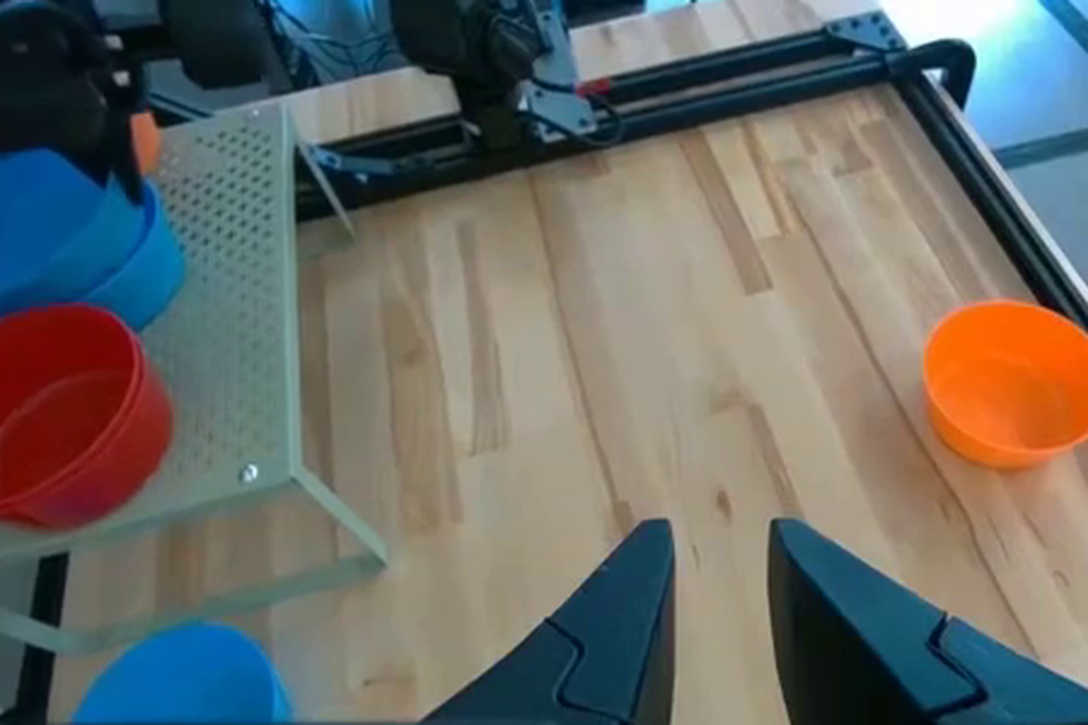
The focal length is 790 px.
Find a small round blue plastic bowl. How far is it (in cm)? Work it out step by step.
Position in the image: (197, 677)
Opposite edges: (100, 674), (276, 674)
Span in the image = 276 - 100 = 176 px
Real span ≈ 10.2 cm
Distance from the camera = focal length · real span / span in the image = 790 · 10.2 / 176 = 45.8 cm
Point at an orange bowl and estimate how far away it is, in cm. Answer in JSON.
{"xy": [1019, 375], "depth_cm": 55.8}
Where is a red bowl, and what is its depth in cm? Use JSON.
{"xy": [35, 412], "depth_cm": 42.2}
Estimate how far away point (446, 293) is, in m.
0.642
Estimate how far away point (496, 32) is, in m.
0.592
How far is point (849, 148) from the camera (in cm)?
69.4
